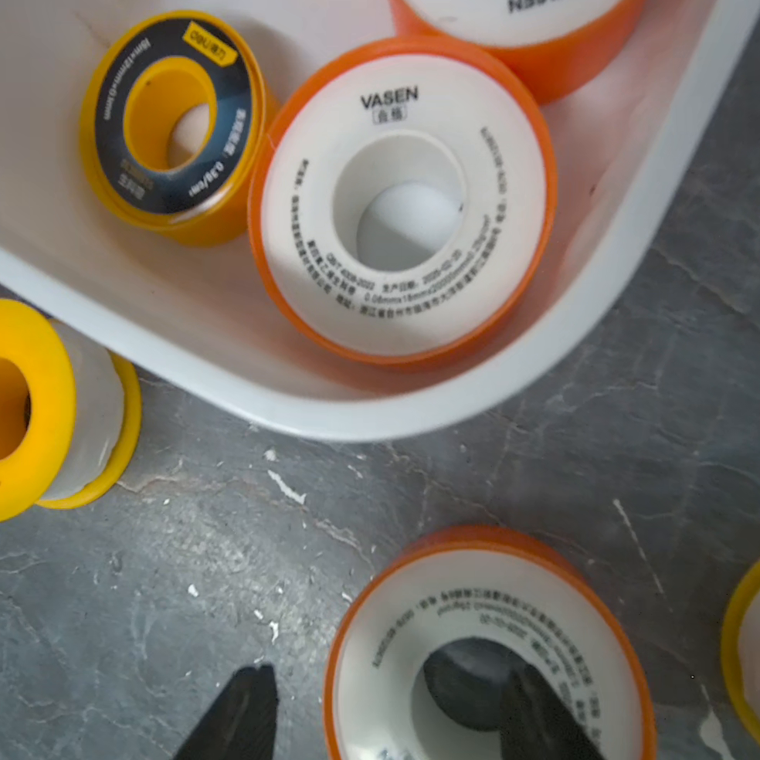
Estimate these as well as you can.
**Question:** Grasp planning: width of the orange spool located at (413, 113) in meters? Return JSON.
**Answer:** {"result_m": 0.072}

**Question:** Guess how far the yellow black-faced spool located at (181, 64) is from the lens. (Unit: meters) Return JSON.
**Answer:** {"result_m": 0.138}

